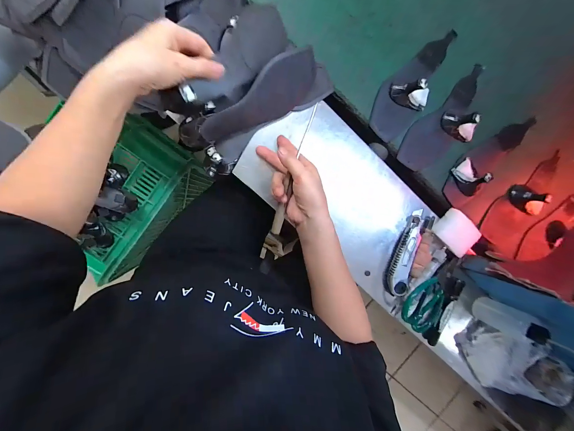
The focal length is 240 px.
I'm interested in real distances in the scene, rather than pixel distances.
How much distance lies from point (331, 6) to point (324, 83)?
0.763 ft

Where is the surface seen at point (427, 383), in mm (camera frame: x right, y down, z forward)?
(756, 904, 1310)

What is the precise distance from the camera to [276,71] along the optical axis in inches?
14.24

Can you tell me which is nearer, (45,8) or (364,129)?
(45,8)

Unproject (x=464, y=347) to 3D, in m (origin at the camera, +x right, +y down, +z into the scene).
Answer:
(0.342, 0.255, 0.470)

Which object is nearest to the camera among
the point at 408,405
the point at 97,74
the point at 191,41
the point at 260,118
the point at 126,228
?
the point at 97,74

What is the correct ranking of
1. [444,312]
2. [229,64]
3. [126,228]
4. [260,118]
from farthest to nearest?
[126,228]
[444,312]
[260,118]
[229,64]

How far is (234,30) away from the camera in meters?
0.344

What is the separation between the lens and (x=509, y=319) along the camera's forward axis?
1.378 feet

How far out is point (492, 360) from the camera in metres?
0.442

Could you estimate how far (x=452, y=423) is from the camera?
135.1cm

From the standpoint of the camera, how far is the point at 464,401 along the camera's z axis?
125.3 cm

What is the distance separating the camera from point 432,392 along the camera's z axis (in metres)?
1.305

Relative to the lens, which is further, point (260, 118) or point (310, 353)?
point (260, 118)

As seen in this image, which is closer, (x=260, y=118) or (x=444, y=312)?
(x=260, y=118)

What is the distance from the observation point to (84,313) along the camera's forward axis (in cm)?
19.2

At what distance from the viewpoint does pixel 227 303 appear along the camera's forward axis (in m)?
0.248

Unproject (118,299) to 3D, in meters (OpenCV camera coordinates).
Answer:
(-0.152, 0.076, 0.219)

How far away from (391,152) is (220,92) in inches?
12.69

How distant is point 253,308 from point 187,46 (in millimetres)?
327

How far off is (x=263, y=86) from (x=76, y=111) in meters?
0.233

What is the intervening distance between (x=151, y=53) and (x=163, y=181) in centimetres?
38.6

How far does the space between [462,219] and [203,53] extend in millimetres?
485
